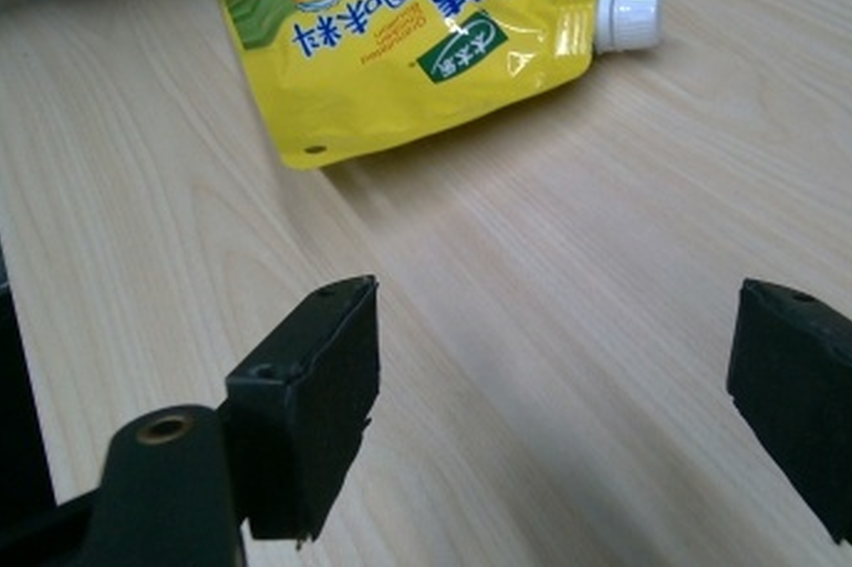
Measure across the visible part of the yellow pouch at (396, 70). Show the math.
Physical span ≈ 13.5 cm
Endpoints: (246, 70), (583, 70)
Span in the image = 583 - 246 = 337 px
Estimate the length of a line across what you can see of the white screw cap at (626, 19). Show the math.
Physical span ≈ 2.2 cm
Endpoints: (598, 19), (660, 19)
Span in the image = 660 - 598 = 62 px
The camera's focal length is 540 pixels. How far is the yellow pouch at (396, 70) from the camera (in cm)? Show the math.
Distance = focal length × physical span / span in the image = 540 × 13.5 / 337 = 21.6 cm
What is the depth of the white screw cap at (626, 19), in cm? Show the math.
Distance = focal length × physical span / span in the image = 540 × 2.2 / 62 = 19.2 cm
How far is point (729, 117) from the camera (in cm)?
18.3
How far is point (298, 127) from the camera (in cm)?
18.6
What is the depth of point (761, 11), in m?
0.211
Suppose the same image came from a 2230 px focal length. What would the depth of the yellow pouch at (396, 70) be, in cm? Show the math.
Distance = focal length × physical span / span in the image = 2230 × 13.5 / 337 = 89.3 cm
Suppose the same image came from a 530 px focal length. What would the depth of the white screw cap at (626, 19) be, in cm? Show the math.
Distance = focal length × physical span / span in the image = 530 × 2.2 / 62 = 18.8 cm
